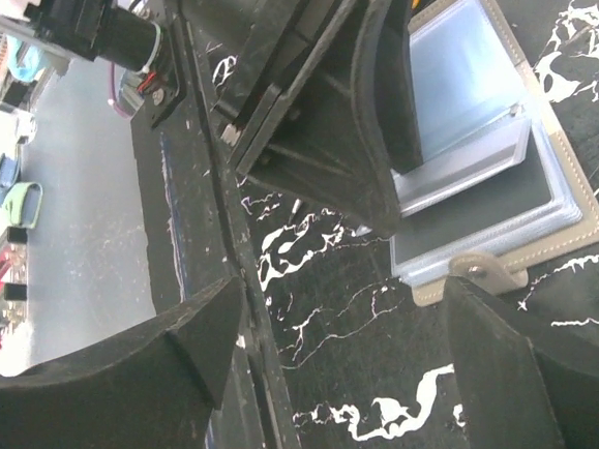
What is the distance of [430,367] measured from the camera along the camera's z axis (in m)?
0.24

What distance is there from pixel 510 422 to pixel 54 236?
764 mm

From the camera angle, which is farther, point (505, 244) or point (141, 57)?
point (141, 57)

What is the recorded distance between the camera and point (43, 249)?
752 mm

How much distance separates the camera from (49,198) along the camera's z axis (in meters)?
0.78

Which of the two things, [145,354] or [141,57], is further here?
[141,57]

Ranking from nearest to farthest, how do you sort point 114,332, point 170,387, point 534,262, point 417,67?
1. point 170,387
2. point 534,262
3. point 417,67
4. point 114,332

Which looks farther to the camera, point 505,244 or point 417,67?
point 417,67

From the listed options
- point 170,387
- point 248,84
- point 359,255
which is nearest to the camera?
point 170,387

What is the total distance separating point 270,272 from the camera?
0.35m

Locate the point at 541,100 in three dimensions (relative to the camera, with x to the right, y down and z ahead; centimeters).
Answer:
(12.4, -6.3, 21.7)

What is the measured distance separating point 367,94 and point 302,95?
0.03 m

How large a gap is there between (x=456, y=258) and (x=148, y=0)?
1.828 ft

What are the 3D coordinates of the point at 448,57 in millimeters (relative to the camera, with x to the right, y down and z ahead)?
(85, -95, 248)

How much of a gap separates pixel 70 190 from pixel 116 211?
18.0 cm

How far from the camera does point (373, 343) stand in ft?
0.88

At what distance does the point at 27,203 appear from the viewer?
0.80 metres

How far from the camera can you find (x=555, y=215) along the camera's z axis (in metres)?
0.20

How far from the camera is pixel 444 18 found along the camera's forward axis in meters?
0.24

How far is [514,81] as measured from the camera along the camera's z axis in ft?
0.74

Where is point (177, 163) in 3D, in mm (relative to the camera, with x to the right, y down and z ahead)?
(-126, -63, 486)

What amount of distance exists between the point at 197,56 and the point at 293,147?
358mm

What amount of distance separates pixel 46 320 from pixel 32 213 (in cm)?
21.2
